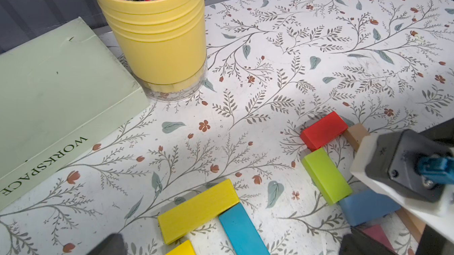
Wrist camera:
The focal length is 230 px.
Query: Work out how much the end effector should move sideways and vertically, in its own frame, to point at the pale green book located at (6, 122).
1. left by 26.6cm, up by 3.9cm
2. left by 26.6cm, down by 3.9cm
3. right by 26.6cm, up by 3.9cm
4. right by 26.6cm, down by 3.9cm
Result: 2. left by 26.6cm, down by 3.9cm
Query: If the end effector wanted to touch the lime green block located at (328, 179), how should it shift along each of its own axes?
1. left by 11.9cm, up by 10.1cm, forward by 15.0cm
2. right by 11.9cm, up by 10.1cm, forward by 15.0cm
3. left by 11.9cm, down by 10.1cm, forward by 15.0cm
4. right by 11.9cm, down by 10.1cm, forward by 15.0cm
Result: 4. right by 11.9cm, down by 10.1cm, forward by 15.0cm
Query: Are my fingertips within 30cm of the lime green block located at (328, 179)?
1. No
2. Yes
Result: 2. Yes
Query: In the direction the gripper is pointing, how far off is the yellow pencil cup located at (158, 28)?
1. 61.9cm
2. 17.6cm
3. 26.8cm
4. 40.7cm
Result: 2. 17.6cm
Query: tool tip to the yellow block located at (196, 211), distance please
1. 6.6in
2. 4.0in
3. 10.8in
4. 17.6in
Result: 1. 6.6in
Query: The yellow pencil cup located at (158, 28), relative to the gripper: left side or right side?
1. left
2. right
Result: 1. left
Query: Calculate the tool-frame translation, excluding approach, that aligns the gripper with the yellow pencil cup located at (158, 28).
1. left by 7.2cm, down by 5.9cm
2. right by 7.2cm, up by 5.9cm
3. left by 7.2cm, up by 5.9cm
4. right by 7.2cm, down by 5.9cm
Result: 3. left by 7.2cm, up by 5.9cm
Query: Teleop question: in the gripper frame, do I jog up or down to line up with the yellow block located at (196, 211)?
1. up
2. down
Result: 2. down
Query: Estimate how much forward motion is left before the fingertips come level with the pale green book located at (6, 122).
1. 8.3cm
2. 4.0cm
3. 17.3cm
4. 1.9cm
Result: 3. 17.3cm
